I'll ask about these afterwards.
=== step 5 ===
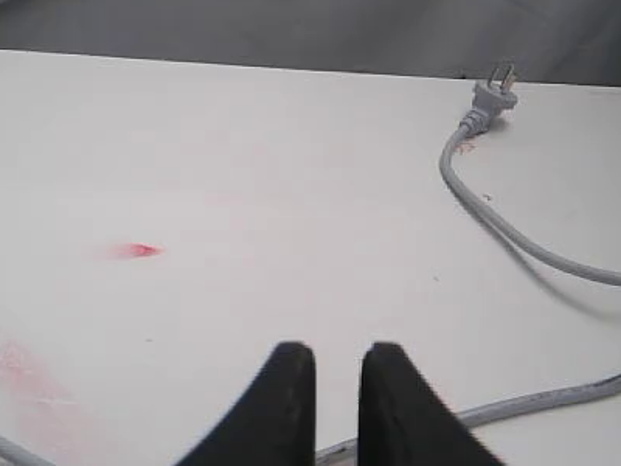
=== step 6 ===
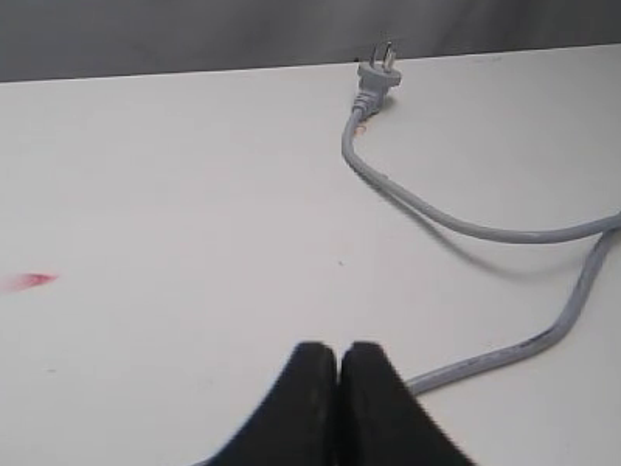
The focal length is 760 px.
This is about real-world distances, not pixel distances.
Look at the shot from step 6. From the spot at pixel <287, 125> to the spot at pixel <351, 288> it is 20.1 cm.
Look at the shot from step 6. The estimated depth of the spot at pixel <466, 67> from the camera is 65.5 cm.
